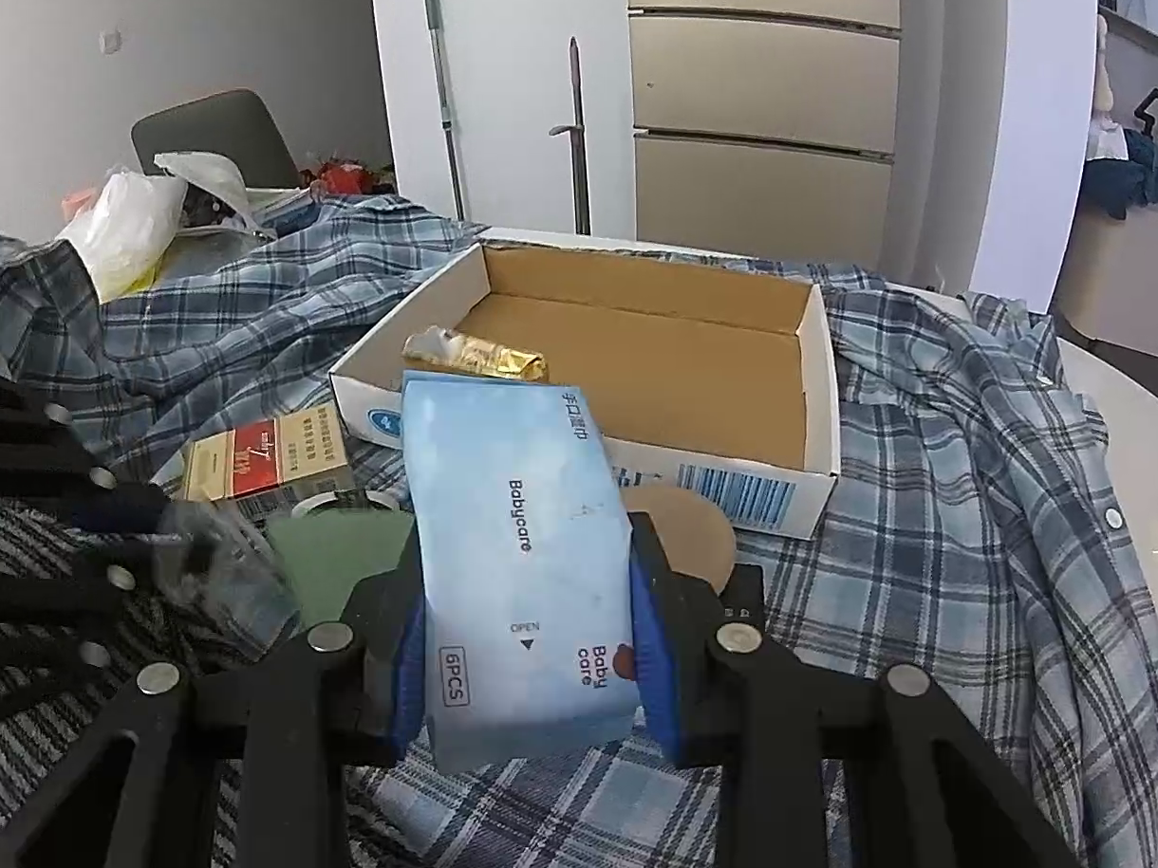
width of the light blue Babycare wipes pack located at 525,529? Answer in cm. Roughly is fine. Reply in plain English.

Edge to edge, the light blue Babycare wipes pack located at 525,529 spans 4cm.

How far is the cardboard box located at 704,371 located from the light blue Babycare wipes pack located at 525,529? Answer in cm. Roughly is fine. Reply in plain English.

A straight line from the cardboard box located at 704,371 to the light blue Babycare wipes pack located at 525,529 would be 26cm long.

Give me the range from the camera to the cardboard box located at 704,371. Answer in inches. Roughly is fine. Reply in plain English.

Relative to the camera, the cardboard box located at 704,371 sits at a depth of 13in.

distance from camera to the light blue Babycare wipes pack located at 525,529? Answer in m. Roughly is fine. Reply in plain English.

From where the picture was taken, the light blue Babycare wipes pack located at 525,529 is about 0.10m away.

